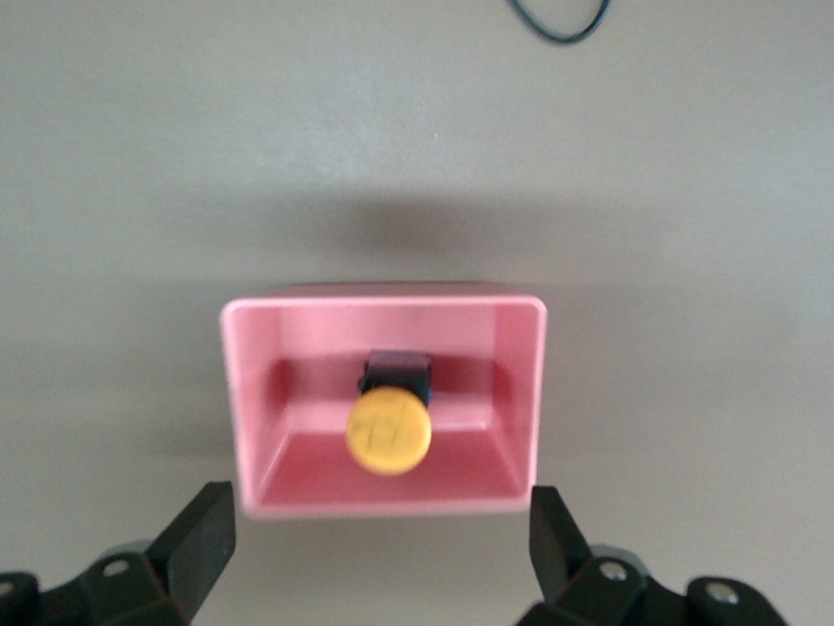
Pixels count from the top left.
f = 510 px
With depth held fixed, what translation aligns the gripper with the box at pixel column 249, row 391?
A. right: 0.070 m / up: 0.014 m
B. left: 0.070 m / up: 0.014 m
B.
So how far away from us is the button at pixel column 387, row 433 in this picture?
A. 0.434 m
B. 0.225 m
B.
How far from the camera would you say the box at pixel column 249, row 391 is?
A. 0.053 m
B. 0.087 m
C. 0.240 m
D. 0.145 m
C.
